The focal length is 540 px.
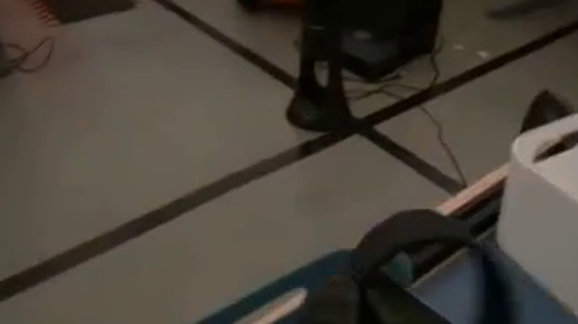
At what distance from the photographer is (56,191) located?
1.777m

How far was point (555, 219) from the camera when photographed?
317 millimetres

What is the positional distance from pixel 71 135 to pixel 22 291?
74.5 cm

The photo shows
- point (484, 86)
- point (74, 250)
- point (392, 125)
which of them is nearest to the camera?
point (74, 250)

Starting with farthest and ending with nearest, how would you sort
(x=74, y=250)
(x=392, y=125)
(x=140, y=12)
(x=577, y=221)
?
(x=140, y=12)
(x=392, y=125)
(x=74, y=250)
(x=577, y=221)

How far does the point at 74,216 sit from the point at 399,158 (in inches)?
43.22

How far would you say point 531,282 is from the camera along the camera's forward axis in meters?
0.352

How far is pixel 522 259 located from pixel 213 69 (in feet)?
7.170

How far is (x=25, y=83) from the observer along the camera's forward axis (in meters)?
2.350

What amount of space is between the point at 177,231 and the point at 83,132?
27.10 inches

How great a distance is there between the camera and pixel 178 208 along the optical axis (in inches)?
67.08

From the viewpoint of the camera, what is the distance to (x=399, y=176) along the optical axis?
181.2 centimetres

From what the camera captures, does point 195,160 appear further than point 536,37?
No

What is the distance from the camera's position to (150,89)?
2.298 meters

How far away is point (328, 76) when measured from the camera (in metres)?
2.079

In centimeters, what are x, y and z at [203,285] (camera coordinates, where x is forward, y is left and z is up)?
(145.2, 23.4, -34.0)

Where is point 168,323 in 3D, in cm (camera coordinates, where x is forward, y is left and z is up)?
(135.5, 30.8, -41.5)

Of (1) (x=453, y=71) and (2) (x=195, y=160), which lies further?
(1) (x=453, y=71)

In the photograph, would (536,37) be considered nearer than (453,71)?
No

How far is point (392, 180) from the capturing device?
180.4cm

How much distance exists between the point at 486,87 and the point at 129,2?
1.970 meters

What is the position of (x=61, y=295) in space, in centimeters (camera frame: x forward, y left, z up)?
(142.9, 60.8, -35.9)

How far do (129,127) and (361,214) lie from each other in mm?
970
